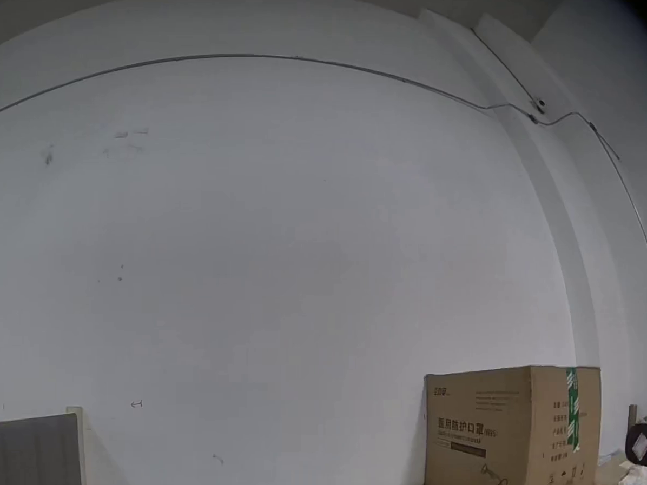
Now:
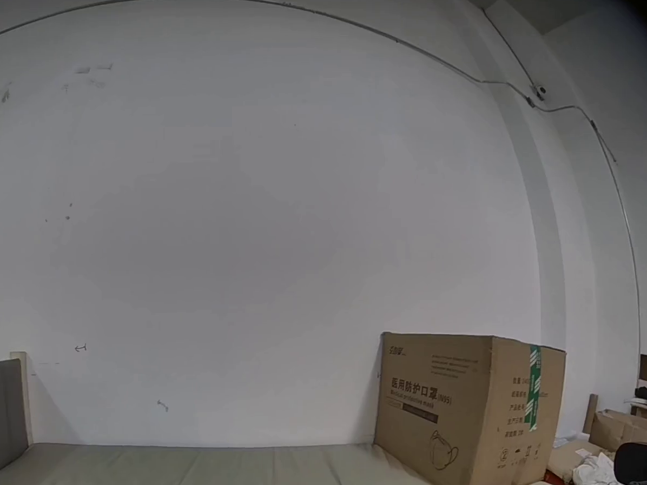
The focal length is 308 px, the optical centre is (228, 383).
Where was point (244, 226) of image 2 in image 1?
[288, 283]
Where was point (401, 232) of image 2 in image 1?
[433, 274]
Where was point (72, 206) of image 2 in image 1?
[122, 268]
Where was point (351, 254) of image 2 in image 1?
[390, 302]
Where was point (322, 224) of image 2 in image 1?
[360, 275]
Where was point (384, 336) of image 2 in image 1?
[427, 378]
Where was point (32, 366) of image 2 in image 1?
[87, 420]
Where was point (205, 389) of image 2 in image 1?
[259, 442]
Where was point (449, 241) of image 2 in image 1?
[478, 277]
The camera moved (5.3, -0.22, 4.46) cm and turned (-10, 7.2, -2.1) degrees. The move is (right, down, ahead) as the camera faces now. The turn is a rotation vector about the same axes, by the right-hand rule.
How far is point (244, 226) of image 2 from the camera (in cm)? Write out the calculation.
Same point in image 1: (288, 283)
Lens distortion: too large to triangulate
Depth by eye ≈ 110.7 cm
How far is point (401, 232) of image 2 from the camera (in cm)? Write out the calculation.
Same point in image 1: (433, 274)
Lens distortion: too large to triangulate
Depth by eye ≈ 115.2 cm
